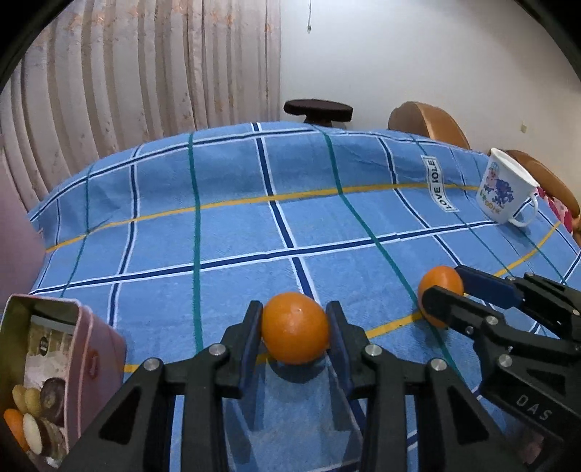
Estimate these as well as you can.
Looking at this photo, what's the depth of point 303,317? (Unit: cm) Roughly is fine. Spell it out.
ten centimetres
Need depth of point 425,121 from the camera. (Unit: cm) Roughly is fine. Spell it out.
ninety-three centimetres
Depth of point 175,95 from the viewer? (Unit: cm) Roughly is fine. Spell it out.
eighty-five centimetres
Estimate the true distance between point 425,121 and point 357,157. (Unit: cm) Roughly is fine. Spell it out.
one hundred thirteen centimetres
What's the distance to point 334,438 from the camera position? (Unit: cm) Roughly is fine. Spell it out.
nine centimetres
Tell me the distance from the viewpoint to point 308,70. (Unit: cm) Roughly is fine. Spell it out.
one hundred seventy-eight centimetres
Looking at this photo, what's the depth of point 187,92? (Unit: cm) Roughly is fine. Spell it out.
eighty-eight centimetres
